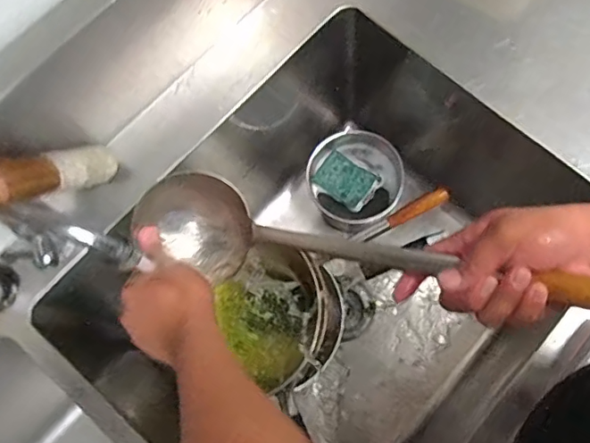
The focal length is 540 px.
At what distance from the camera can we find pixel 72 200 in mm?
724

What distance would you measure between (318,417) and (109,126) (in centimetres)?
59.7

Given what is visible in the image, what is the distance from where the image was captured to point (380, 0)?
796mm

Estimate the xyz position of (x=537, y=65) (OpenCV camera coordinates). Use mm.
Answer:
(339, -217, 725)

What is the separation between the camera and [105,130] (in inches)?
28.71

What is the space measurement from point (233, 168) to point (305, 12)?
396 millimetres

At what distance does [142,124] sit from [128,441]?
41.8 cm

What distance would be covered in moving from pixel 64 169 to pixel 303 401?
1.872 feet

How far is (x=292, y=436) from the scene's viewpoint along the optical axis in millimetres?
405

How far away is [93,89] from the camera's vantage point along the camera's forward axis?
0.709 metres

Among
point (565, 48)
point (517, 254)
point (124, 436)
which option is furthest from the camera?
point (565, 48)

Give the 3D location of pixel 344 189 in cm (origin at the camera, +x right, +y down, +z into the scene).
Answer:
(9.5, -5.8, 99.9)

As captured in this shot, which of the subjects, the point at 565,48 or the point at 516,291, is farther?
the point at 565,48

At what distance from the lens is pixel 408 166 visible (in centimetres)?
106.7

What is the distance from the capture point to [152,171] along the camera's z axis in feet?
2.613

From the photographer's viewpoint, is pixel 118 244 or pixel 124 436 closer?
pixel 118 244

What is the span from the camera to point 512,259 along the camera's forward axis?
40.3 cm

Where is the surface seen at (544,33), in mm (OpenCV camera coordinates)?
(352, -264, 732)

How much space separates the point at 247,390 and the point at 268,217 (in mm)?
756

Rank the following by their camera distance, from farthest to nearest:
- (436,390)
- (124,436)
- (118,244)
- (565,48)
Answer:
(436,390) > (565,48) > (124,436) > (118,244)

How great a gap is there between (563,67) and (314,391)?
671 millimetres

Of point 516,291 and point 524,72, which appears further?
point 524,72

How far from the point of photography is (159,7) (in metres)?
0.725
